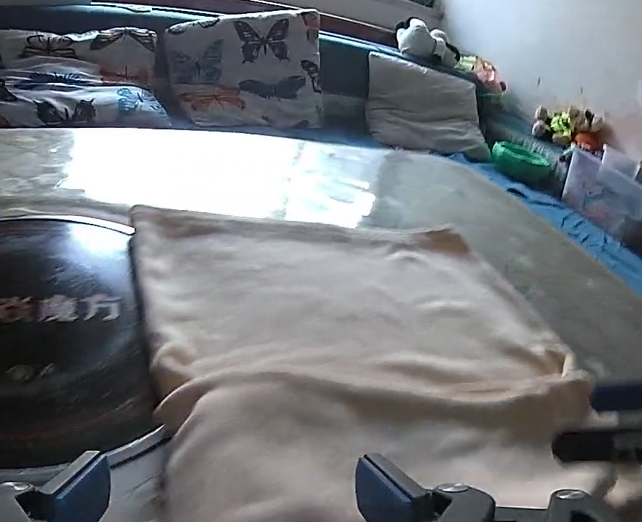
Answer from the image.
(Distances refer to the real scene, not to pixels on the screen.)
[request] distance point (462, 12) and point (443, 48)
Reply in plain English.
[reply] A straight line from point (462, 12) to point (443, 48) would be 0.70 m long.
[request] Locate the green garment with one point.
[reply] No green garment in view, so I can't say.
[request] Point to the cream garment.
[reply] (347, 329)
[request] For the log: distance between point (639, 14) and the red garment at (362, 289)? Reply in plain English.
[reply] I'd need a view that shows the red garment, and this one doesn't.
